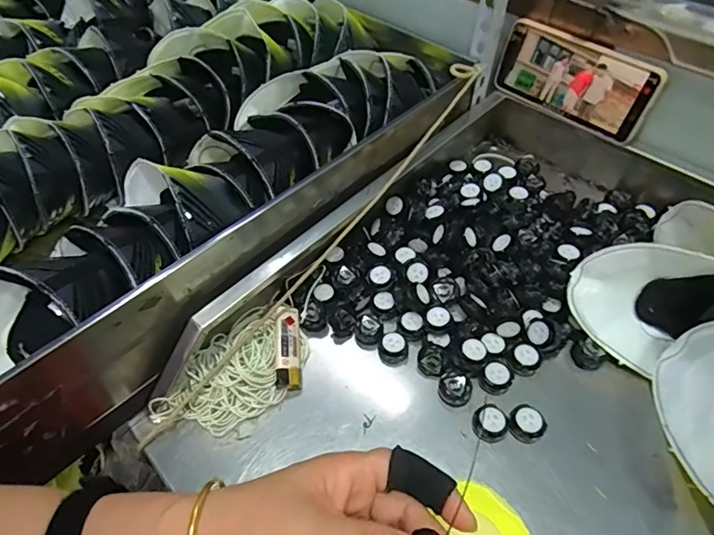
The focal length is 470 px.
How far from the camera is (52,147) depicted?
50.3 cm

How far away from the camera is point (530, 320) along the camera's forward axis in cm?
43.8

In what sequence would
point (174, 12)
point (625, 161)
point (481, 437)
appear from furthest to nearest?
point (174, 12)
point (625, 161)
point (481, 437)

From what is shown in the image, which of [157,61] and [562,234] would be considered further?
[157,61]

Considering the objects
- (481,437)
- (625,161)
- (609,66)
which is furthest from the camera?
(625,161)

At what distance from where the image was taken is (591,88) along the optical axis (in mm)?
500

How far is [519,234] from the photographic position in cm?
49.0

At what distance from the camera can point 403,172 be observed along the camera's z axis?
49.1cm

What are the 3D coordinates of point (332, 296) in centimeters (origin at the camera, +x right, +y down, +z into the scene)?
(-2.6, 2.9, 47.1)

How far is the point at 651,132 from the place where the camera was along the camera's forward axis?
504 millimetres

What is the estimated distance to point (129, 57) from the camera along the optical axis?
0.592 metres

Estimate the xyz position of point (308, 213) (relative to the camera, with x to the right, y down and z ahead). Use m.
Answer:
(-0.048, -0.052, 0.456)

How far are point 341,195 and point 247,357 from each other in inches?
7.16

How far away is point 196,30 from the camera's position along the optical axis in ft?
1.906

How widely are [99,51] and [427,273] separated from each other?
507 millimetres

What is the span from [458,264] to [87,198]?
1.343ft

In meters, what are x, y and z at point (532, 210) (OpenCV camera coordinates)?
(0.183, -0.060, 0.516)

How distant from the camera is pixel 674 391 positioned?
0.413 meters

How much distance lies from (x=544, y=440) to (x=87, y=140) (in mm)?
534

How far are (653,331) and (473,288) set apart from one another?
0.153 metres

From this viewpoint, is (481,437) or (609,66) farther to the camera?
(609,66)

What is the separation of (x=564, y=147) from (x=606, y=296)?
0.236m
